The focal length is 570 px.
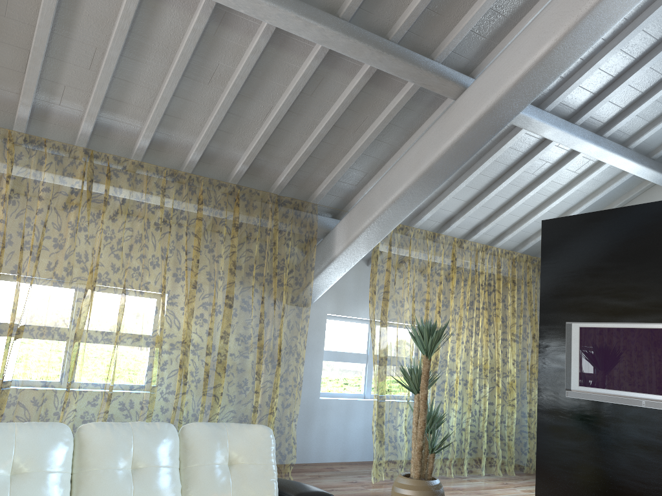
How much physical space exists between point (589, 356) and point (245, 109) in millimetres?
3479

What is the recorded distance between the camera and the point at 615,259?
4795mm

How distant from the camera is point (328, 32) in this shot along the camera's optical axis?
12.2 feet

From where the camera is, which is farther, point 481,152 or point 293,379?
point 293,379

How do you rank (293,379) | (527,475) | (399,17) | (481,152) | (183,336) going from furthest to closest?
(183,336)
(293,379)
(527,475)
(481,152)
(399,17)

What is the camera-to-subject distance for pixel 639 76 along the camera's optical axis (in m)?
4.92

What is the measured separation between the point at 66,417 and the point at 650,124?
7986 millimetres

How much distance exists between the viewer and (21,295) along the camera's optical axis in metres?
9.21

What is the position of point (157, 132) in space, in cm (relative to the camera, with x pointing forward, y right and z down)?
(456, -138, -92)

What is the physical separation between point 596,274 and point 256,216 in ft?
22.4

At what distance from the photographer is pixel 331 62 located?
4255 mm

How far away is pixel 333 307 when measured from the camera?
6.49 meters

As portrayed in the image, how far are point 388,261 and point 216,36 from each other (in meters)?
13.1

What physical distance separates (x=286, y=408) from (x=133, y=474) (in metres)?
8.22

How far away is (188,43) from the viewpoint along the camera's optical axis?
151 inches

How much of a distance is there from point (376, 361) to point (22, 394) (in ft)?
23.2

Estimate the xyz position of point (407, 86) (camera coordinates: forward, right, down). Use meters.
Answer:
(4.54, 0.61, -1.28)

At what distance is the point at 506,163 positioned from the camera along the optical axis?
5.65 m

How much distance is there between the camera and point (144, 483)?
8.34 feet

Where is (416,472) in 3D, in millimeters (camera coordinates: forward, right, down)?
(4514, 674, 1769)

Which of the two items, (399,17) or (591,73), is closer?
(399,17)

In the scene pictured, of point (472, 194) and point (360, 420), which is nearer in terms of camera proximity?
point (472, 194)

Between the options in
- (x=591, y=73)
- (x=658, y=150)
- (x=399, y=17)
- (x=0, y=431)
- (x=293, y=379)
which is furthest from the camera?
(x=293, y=379)
